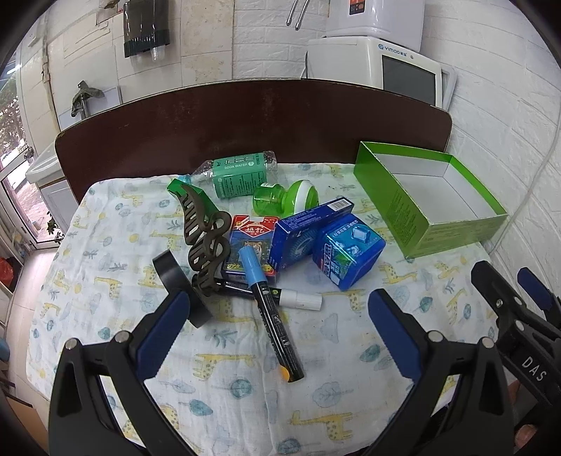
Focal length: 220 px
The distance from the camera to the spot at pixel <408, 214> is 23.6 cm.
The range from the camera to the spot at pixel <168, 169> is 32.3 cm.
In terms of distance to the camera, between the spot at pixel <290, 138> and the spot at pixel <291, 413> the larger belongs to the spot at pixel <290, 138>.
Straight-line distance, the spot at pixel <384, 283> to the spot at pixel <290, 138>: 25.4 cm.
